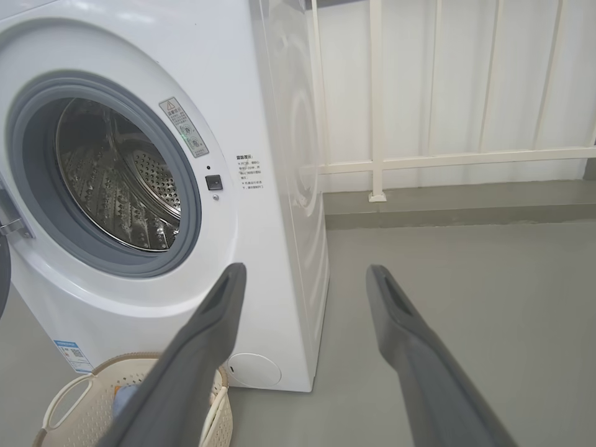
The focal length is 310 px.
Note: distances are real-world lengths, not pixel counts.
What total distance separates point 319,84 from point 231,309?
1157 mm

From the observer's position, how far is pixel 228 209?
17.54 inches

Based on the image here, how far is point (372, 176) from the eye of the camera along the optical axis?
1.267 m

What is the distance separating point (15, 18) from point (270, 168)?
0.358 m

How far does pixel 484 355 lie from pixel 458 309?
14.0 cm

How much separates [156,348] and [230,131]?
465 millimetres

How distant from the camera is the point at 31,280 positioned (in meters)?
0.568

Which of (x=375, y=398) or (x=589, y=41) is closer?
(x=375, y=398)

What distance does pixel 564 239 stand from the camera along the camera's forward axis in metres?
0.967

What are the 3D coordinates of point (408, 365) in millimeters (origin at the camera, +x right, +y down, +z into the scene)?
(26, 33, 71)

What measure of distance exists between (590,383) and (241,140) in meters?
0.762

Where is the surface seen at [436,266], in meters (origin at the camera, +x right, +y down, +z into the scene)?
(0.423, 0.132, 0.941)

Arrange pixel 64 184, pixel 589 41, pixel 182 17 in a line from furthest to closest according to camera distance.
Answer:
1. pixel 589 41
2. pixel 64 184
3. pixel 182 17

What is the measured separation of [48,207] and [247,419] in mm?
531

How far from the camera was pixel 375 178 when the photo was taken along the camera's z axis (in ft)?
3.934

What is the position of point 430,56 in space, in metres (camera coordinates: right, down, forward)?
(0.457, -0.577, 1.048)

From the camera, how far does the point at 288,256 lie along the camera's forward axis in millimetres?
448

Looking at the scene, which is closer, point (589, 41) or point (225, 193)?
point (225, 193)

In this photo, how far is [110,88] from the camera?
388 mm

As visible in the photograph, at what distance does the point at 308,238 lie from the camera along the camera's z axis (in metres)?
0.589

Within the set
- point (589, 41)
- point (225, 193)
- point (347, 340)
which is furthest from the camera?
point (589, 41)

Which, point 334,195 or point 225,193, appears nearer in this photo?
point 225,193

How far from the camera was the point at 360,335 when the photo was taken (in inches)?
28.56
